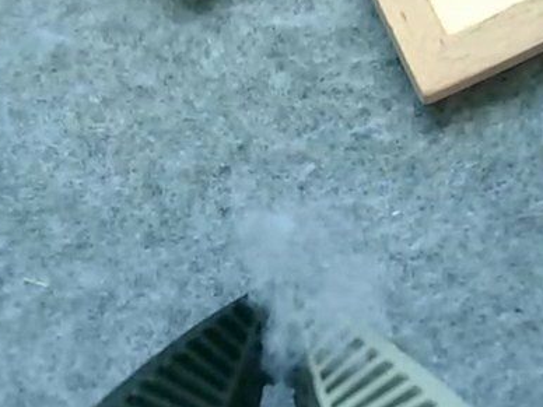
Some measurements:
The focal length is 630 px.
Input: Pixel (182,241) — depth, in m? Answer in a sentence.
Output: The estimated depth of pixel (182,241) from the camera is 0.137 metres.
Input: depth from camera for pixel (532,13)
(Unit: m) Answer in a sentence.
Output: The picture puts pixel (532,13) at a depth of 0.118 metres.
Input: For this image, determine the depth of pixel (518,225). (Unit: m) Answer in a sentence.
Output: From the viewpoint of this photo, pixel (518,225) is 0.123 metres away.
